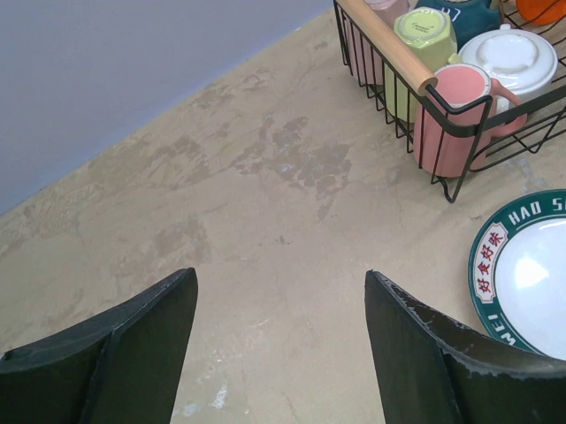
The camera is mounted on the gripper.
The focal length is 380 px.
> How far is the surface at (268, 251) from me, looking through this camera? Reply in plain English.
Roughly 482 millimeters.
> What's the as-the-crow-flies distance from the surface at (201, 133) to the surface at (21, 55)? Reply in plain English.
Close to 252 millimeters.
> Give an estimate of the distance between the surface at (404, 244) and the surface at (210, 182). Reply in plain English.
Estimated: 285 millimeters.
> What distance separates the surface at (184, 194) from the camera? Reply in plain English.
Its depth is about 561 millimeters.
